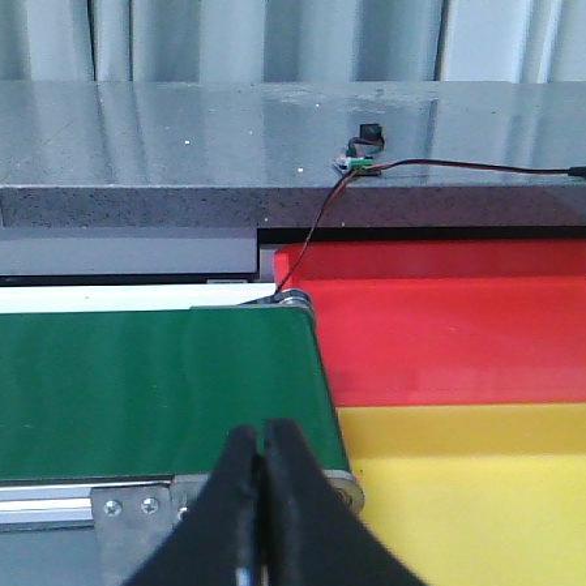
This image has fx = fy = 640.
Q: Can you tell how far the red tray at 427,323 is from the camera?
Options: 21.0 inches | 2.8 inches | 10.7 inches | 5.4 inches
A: 21.0 inches
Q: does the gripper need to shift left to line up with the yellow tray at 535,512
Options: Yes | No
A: No
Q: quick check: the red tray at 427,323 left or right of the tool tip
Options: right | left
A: right
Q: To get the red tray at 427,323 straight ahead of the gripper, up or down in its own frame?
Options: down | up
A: down
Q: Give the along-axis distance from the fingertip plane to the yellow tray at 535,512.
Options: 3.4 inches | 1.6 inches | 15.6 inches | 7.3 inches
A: 7.3 inches
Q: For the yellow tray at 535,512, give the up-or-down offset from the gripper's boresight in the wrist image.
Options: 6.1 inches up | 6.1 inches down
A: 6.1 inches down
